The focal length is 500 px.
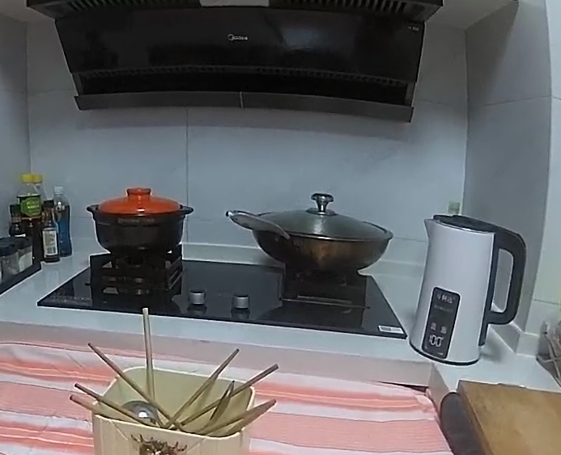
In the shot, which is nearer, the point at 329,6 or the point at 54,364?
the point at 54,364

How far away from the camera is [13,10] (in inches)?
44.23

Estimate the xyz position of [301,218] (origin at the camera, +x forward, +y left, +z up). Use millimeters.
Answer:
(1099, -47, 20)

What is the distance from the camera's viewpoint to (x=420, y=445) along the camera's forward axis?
658 millimetres

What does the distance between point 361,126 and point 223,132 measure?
1.248ft

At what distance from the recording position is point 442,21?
1.264 metres

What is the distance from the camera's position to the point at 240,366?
0.831m

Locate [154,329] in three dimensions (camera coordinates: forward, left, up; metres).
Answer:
(0.860, 0.227, -0.183)

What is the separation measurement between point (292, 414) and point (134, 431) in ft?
1.075

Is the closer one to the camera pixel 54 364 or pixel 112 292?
pixel 54 364

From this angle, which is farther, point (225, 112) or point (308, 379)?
point (225, 112)

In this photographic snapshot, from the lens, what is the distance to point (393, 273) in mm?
1412

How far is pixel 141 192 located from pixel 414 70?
739 millimetres

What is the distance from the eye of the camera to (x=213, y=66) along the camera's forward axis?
3.942 ft

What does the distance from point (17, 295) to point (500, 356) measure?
3.400 ft

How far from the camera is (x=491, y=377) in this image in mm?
803

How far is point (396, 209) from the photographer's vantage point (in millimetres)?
1399

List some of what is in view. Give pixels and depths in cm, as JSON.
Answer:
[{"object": "lidded wok", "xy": [316, 244], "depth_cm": 100.0}, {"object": "white kettle", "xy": [461, 292], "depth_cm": 82.2}, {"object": "wooden cutting board", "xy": [550, 454], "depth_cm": 53.6}, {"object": "orange-lidded pot", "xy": [139, 220], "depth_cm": 105.6}, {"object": "black range hood", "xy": [243, 42], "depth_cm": 116.3}]
